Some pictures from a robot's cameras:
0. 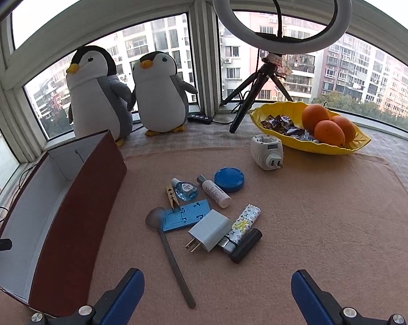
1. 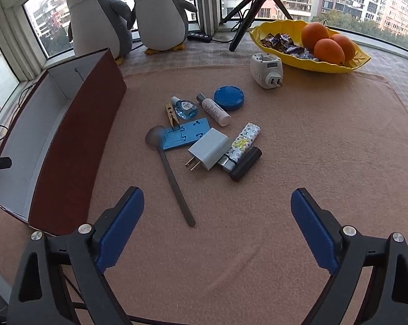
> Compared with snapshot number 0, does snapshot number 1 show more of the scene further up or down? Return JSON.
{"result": "down"}
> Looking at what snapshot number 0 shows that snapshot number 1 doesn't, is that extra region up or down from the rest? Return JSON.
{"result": "up"}
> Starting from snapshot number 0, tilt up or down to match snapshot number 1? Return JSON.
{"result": "down"}
